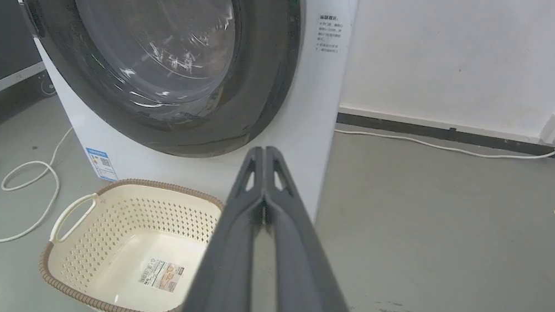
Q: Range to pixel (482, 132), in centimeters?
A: 90.9 centimeters
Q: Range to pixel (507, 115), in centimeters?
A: 87.2 centimeters
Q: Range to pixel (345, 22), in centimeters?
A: 33.2 centimeters
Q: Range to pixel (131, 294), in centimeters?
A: 53.0 centimeters
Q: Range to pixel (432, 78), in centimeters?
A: 85.2 centimeters
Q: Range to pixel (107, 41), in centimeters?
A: 46.8 centimeters
